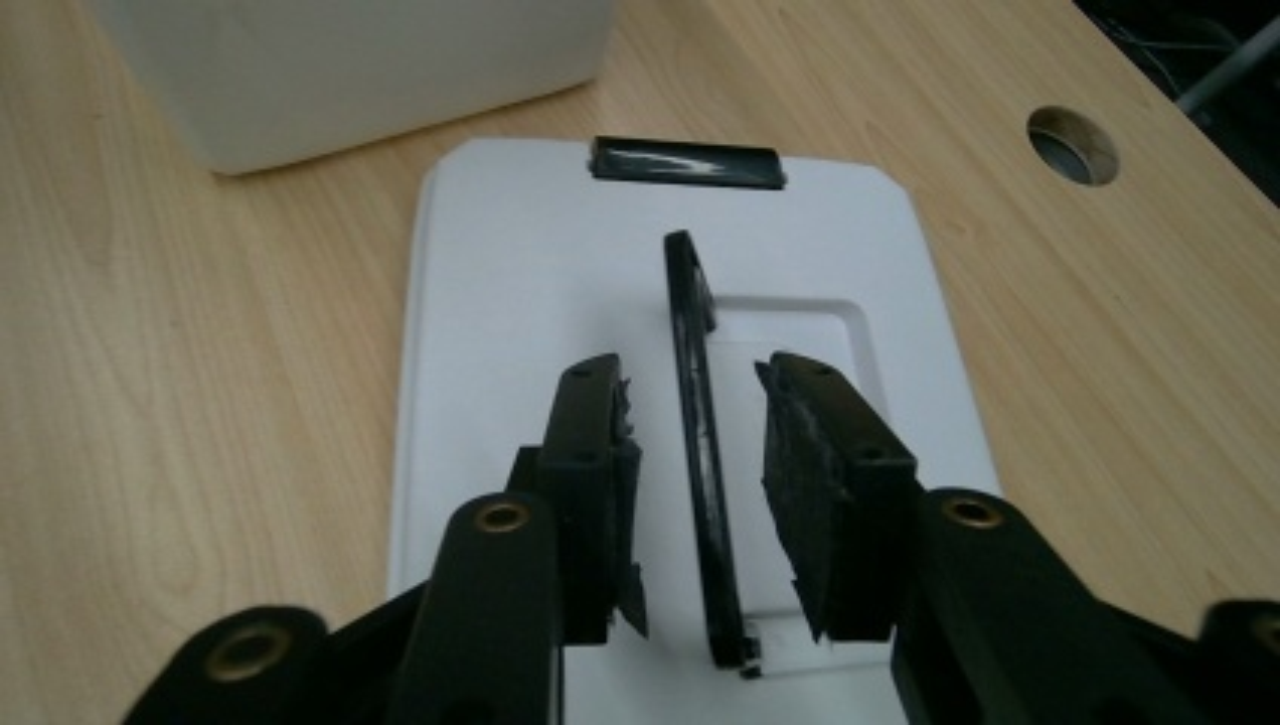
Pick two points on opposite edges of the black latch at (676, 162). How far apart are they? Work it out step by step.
Real size ~ 6.7 cm
Edge pixels: (593, 157), (780, 170)
Size in the image = sqrt((780 - 593)**2 + (170 - 157)**2) = 187 px
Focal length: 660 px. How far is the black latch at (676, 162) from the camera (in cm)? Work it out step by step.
Depth = focal length * real size / size in the image = 660 * 6.7 / 187 = 23.6 cm
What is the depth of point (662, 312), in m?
0.204
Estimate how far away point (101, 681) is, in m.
0.162
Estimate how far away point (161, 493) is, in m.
0.181
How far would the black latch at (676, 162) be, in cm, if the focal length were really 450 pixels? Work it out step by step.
Depth = focal length * real size / size in the image = 450 * 6.7 / 187 = 16.1 cm
